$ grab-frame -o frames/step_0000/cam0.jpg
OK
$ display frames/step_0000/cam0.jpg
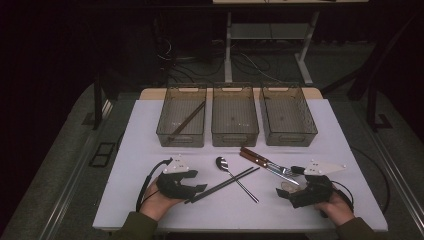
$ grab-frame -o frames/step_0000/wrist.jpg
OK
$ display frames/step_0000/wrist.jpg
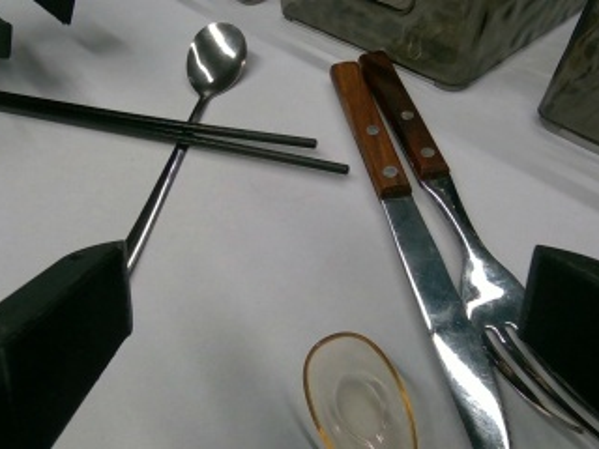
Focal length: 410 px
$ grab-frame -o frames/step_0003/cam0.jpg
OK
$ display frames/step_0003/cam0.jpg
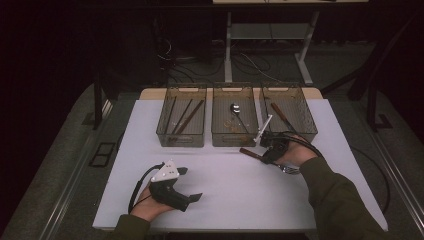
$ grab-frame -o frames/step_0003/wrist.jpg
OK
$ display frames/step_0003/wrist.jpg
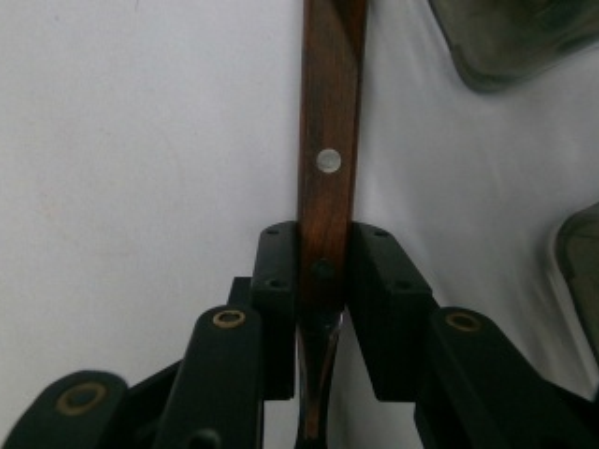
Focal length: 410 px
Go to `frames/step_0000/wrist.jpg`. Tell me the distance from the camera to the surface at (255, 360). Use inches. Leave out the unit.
5.2
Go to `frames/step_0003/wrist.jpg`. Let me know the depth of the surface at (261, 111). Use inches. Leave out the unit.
4.0
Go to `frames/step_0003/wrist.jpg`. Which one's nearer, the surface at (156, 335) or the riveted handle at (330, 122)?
riveted handle at (330, 122)
